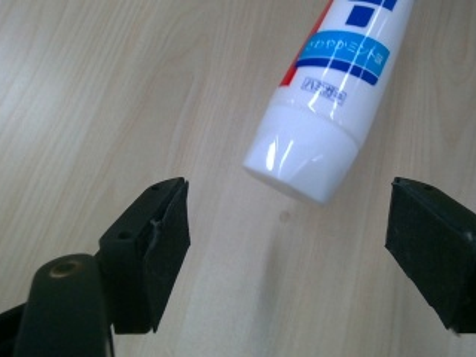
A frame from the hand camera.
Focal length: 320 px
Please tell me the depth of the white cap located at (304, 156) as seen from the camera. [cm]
The white cap located at (304, 156) sits about 10.7 cm away.
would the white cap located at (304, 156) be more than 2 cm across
Yes.
